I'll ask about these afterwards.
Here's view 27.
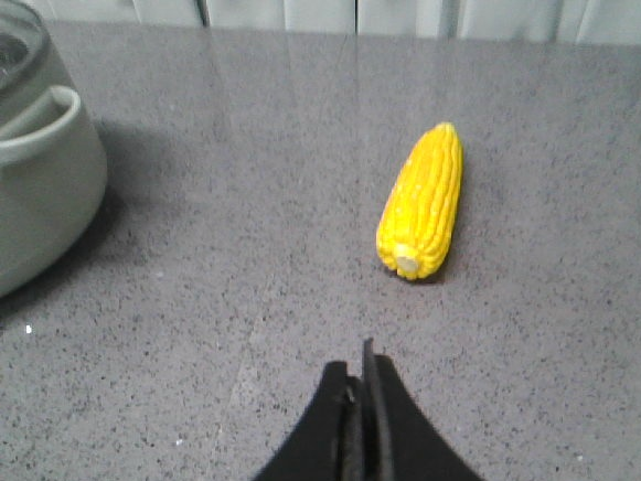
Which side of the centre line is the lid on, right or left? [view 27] left
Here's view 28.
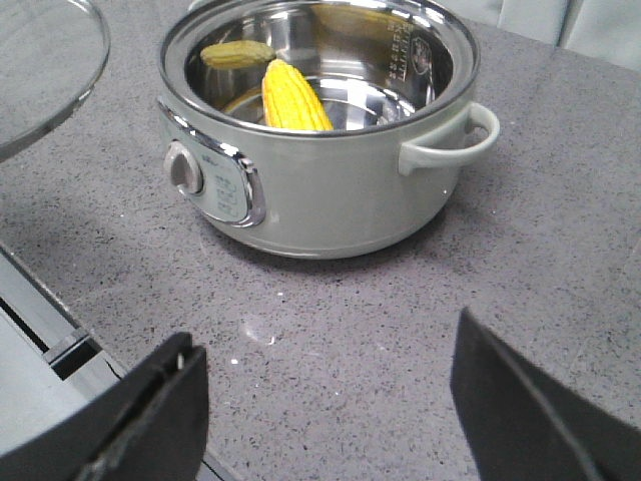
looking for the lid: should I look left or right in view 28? left
